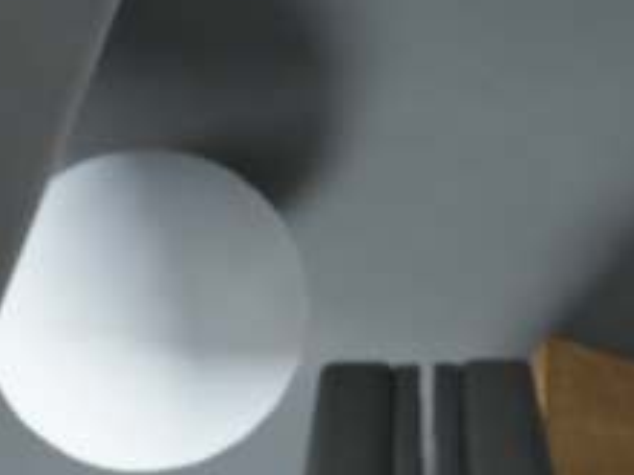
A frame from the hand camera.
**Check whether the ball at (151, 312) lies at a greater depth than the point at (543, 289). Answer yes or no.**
No.

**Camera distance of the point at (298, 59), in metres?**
0.188m from the camera.

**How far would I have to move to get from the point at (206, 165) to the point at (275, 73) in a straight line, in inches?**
That's roughly 0.6in.

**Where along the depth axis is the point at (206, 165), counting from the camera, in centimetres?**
The camera is 19.1cm from the point at (206, 165).

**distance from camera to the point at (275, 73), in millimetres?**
Its depth is about 191mm.

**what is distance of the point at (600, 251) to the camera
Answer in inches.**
Close to 8.2in.

